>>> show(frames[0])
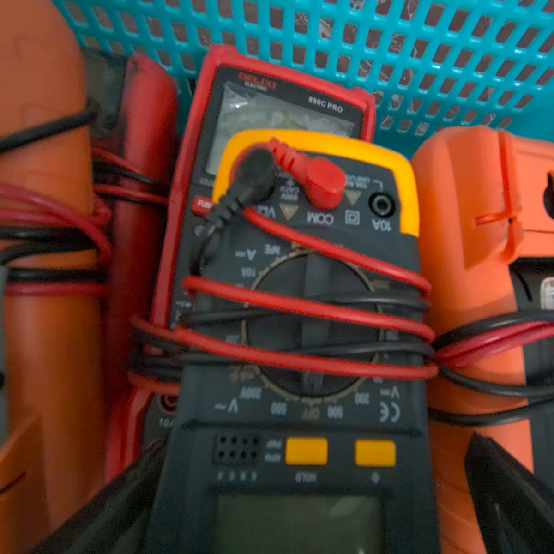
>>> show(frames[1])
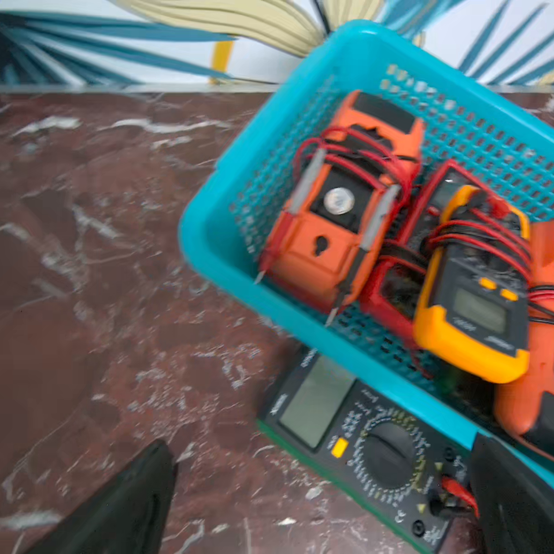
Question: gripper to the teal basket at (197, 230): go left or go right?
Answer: Left.

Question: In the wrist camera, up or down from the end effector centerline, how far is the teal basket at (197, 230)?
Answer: Up by 24 millimetres.

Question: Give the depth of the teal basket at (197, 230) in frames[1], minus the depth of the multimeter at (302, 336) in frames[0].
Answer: 113 millimetres.

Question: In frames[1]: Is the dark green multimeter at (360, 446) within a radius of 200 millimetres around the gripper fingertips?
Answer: Yep.

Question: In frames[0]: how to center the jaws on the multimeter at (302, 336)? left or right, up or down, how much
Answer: Left by 5 millimetres / up by 39 millimetres.

